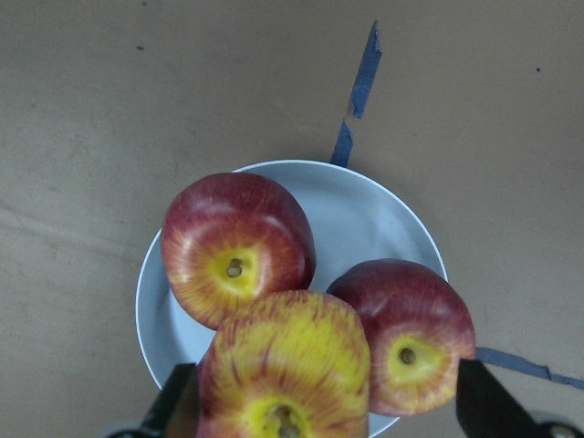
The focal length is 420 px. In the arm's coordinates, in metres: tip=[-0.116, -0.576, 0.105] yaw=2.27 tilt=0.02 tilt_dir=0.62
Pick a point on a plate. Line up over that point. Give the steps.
Plate: at (359, 221)
Spot straight below the gripper: (326, 374)
Error right in the image ≈ 0.027 m
Error up in the image ≈ 0.046 m
Image right, in the arm's axes = (cos(yaw), sin(yaw)) = (cos(2.27), sin(2.27)) = (-0.644, 0.765)
Image up, in the arm's axes = (-sin(yaw), cos(yaw)) = (-0.765, -0.644)
Move = error right × image right + error up × image up = 0.027 × (-0.644, 0.765) + 0.046 × (-0.765, -0.644) = (-0.053, -0.009) m
Goal = tip + move = (-0.116, -0.576) + (-0.053, -0.009) = (-0.169, -0.585) m
Length of the move = √((-0.053)² + (-0.009)²) = 0.054 m
Lined up before moving (within 0.02 m)? 0.054 ≥ 0.02, so no
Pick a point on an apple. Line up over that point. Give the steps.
Apple: at (238, 242)
Spot straight below the gripper: (326, 374)
Error right in the image ≈ -0.035 m
Error up in the image ≈ 0.047 m
Image right, in the arm's axes = (cos(yaw), sin(yaw)) = (cos(2.27), sin(2.27)) = (-0.644, 0.765)
Image up, in the arm's axes = (-sin(yaw), cos(yaw)) = (-0.765, -0.644)
Move = error right × image right + error up × image up = -0.035 × (-0.644, 0.765) + 0.047 × (-0.765, -0.644) = (-0.013, -0.057) m
Goal = tip + move = (-0.116, -0.576) + (-0.013, -0.057) = (-0.129, -0.633) m
Length of the move = √((-0.013)² + (-0.057)²) = 0.058 m
Lined up before moving (within 0.02 m)? 0.058 ≥ 0.02, so no
